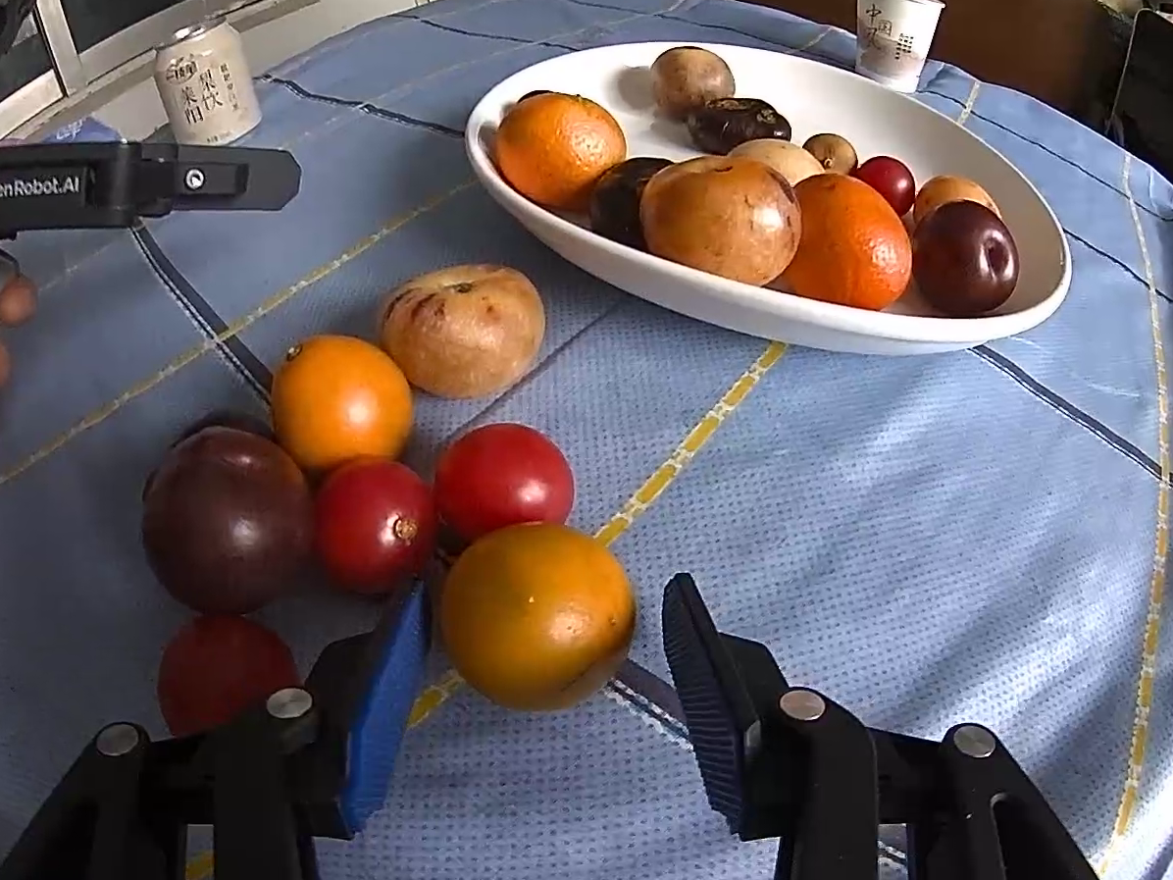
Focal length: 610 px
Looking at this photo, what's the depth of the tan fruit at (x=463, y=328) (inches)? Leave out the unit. 6
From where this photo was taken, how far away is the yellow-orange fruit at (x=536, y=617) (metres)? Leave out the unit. 0.10
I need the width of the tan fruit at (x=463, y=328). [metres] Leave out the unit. 0.05
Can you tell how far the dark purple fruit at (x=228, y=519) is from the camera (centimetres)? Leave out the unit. 10
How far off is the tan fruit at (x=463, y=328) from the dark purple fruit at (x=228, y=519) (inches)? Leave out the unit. 3
